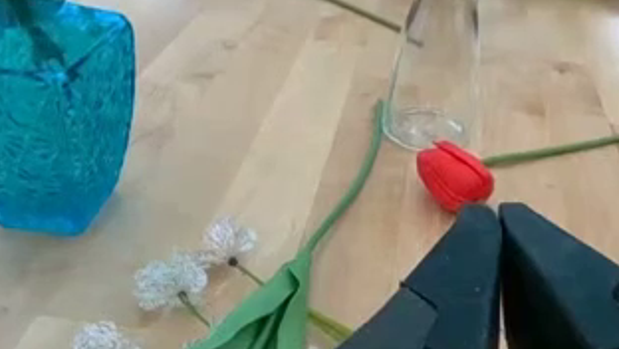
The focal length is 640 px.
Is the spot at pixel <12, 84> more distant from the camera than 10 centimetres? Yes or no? Yes.
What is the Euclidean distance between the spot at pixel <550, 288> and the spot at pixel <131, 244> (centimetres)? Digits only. 28.1
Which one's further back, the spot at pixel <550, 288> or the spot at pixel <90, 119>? spot at pixel <90, 119>
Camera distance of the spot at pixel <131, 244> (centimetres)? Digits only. 33.0
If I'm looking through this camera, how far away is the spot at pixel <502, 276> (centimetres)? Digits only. 9.1
